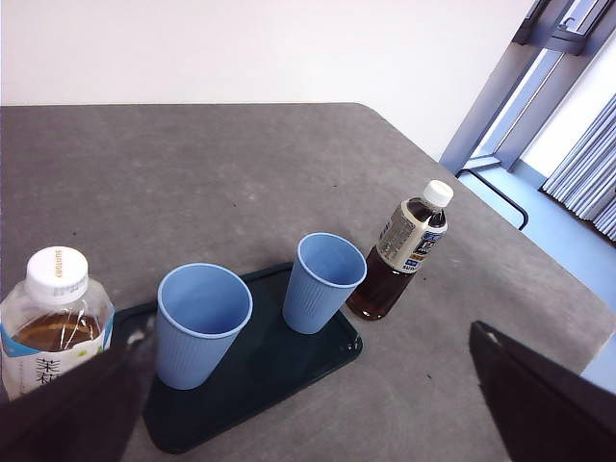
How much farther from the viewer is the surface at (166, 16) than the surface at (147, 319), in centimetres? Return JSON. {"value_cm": 23.5}
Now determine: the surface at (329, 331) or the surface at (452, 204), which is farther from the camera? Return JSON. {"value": "surface at (452, 204)"}
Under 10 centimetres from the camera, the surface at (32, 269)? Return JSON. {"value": false}
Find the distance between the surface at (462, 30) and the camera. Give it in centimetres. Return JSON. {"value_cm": 128.7}
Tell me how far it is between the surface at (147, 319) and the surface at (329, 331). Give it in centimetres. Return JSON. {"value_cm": 21.8}
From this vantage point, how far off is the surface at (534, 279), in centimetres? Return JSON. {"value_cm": 84.4}
